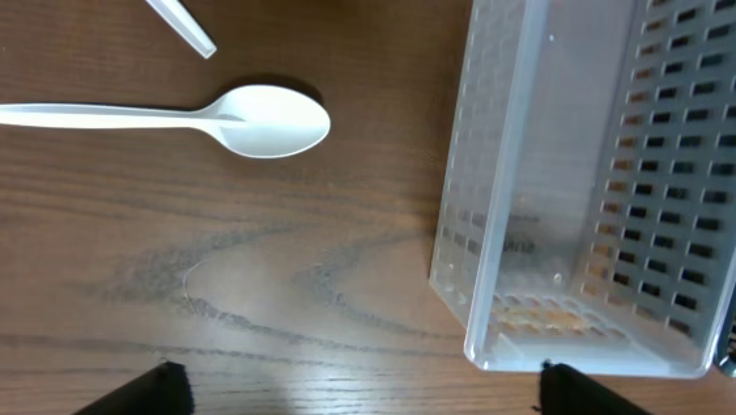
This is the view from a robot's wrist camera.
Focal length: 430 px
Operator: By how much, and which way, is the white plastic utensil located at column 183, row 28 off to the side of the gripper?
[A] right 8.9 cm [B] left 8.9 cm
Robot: B
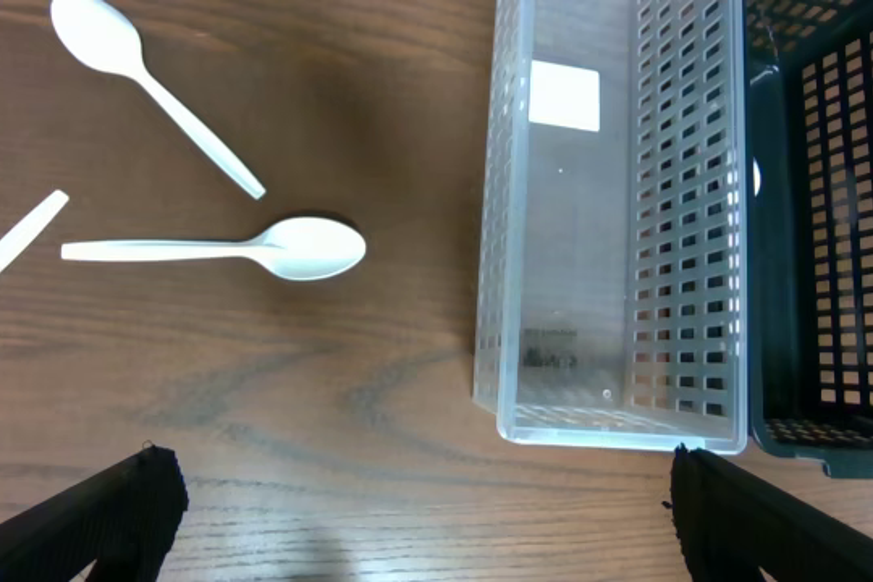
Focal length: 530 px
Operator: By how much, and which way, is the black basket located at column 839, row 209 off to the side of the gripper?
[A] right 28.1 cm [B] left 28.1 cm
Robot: A
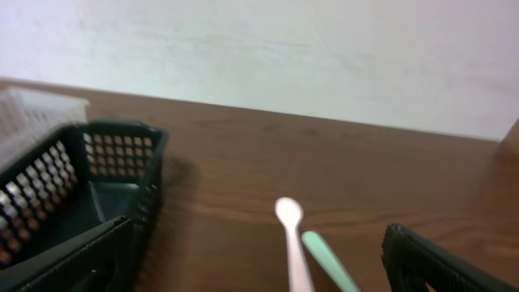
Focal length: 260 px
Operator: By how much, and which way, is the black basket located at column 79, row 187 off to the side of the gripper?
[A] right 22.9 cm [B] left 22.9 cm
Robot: B
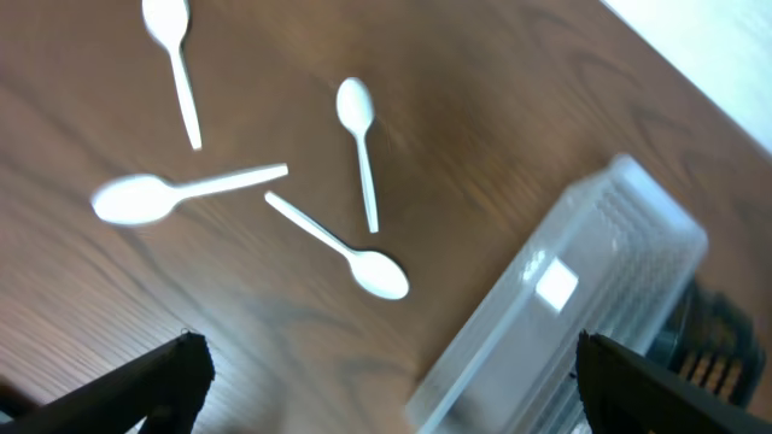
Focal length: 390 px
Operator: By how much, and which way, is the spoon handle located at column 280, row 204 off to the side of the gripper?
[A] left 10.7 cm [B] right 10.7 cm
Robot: A
